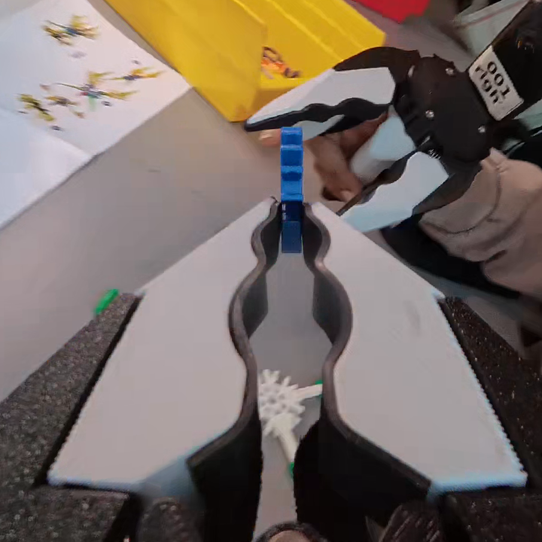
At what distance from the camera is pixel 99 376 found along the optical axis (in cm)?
8.1

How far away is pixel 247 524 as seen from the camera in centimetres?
23.1

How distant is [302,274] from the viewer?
14.38 inches

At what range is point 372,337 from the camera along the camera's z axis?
86 mm

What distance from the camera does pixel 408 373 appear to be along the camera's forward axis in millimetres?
79

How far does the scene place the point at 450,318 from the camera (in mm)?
90

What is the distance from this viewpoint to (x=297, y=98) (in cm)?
25.4

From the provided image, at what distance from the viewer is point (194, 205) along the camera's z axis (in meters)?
0.368

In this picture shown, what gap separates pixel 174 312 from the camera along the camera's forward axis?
9.4cm
